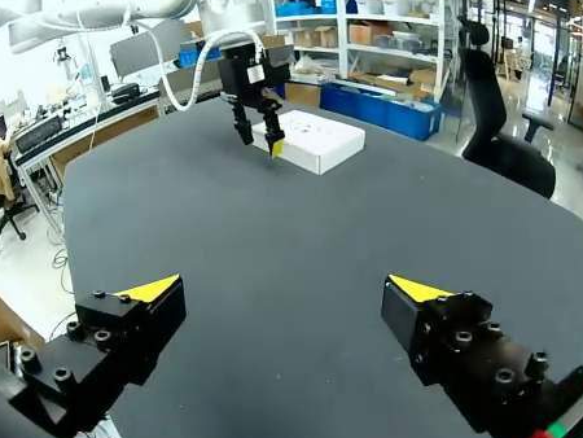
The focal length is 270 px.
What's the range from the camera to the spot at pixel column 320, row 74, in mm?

2869 mm.

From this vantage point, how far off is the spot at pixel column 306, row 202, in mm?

415 mm.

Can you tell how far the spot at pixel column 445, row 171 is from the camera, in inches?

17.7 in.

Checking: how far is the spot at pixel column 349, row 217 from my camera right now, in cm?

38.3 cm.

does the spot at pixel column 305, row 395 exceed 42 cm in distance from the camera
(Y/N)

N.

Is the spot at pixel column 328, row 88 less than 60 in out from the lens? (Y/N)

N.

